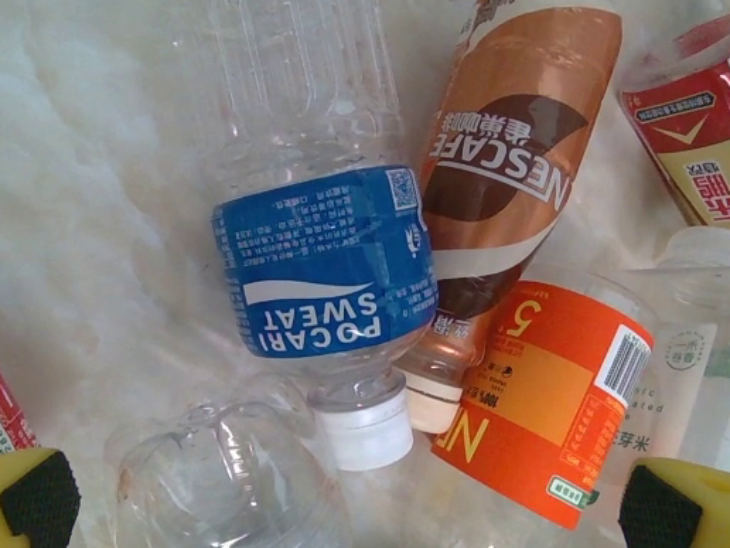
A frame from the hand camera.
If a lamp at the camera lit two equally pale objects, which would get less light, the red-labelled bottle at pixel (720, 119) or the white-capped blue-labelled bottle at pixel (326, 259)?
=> the red-labelled bottle
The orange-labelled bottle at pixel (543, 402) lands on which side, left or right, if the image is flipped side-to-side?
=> left
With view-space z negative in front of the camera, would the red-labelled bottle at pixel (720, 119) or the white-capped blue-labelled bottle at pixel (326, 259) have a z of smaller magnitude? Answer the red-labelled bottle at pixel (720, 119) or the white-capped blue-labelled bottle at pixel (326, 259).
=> the white-capped blue-labelled bottle
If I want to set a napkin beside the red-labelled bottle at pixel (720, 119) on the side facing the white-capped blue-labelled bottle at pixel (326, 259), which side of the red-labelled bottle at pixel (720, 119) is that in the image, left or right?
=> left
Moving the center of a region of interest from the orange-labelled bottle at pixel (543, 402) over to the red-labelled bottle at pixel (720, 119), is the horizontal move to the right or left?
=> right
